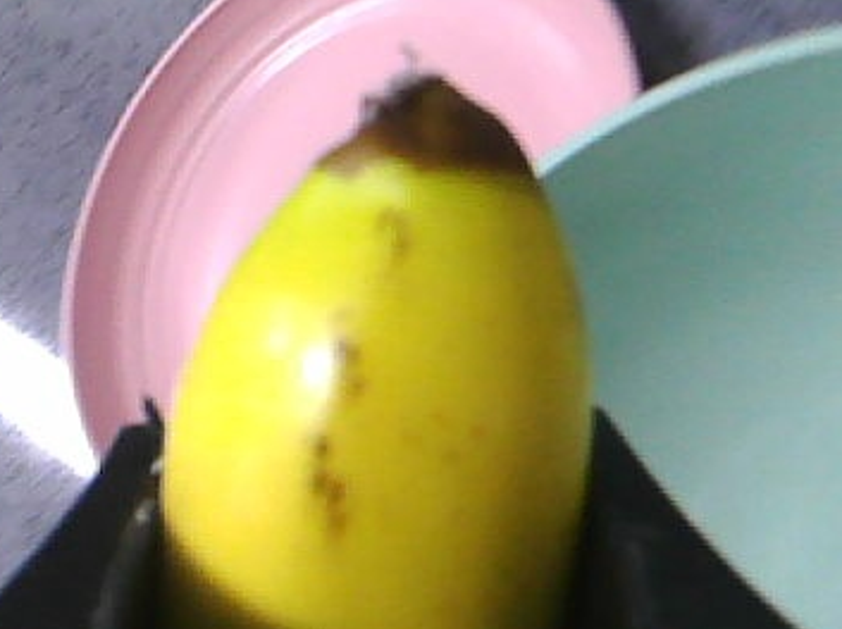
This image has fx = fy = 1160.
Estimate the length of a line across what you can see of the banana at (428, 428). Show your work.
True span ≈ 3.2 cm
Edge pixels: (171, 426), (588, 430)
Apparent span = √((588 − 171)² + (430 − 426)²) = 417 px
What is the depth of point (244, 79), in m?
0.405
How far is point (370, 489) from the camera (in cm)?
8.0
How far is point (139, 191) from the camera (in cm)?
41.3
